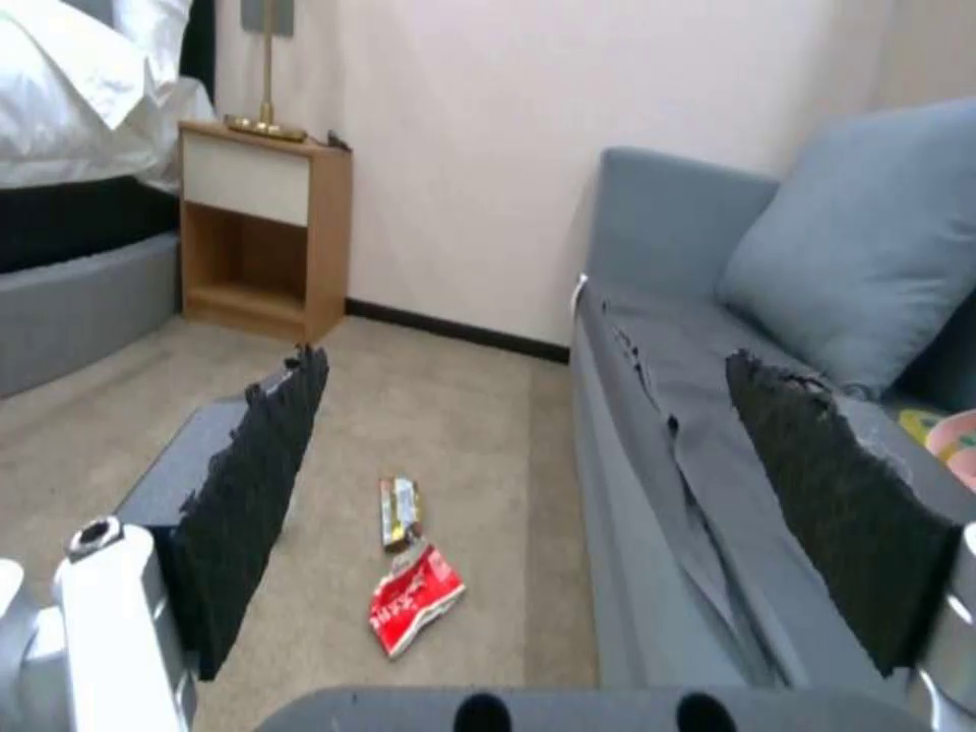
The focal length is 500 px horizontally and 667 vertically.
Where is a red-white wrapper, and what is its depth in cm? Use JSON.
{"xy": [422, 586], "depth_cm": 78.3}
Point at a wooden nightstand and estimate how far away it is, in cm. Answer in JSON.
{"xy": [265, 204], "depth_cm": 141.3}
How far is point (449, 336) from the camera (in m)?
1.807
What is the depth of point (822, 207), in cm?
108.7
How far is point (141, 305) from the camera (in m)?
1.338
